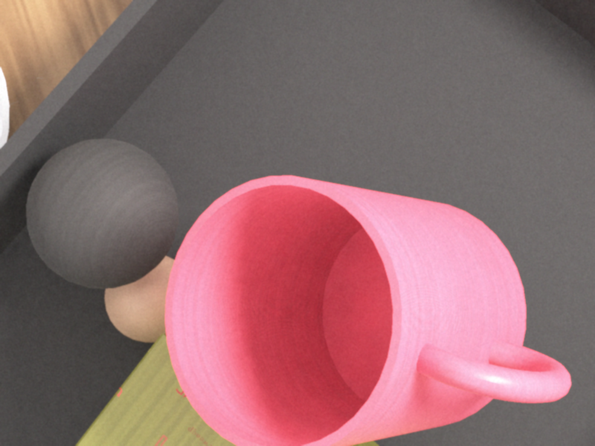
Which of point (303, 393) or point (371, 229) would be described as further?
point (303, 393)

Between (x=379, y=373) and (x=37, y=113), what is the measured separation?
0.579ft

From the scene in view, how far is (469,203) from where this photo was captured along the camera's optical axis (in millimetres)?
537

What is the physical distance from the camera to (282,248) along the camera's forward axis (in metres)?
0.439

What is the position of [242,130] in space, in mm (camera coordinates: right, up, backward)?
(-26, 44, -544)

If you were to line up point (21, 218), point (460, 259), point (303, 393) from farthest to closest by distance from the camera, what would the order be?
point (21, 218) > point (303, 393) > point (460, 259)

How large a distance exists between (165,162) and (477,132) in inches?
5.86

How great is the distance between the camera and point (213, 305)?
1.354ft

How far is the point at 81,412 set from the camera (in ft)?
1.708

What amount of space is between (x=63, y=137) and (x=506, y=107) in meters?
0.208

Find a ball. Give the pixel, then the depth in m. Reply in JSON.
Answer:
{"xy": [102, 213], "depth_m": 0.447}

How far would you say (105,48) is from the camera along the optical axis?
0.476 metres

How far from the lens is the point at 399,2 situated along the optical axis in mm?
555

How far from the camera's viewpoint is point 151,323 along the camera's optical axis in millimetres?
493

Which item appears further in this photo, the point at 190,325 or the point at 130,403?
the point at 130,403

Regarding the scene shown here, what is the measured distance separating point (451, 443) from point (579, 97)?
6.90 inches

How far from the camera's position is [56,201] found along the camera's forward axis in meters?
0.450

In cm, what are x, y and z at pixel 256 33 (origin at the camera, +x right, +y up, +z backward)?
(-2.0, 9.2, -55.2)
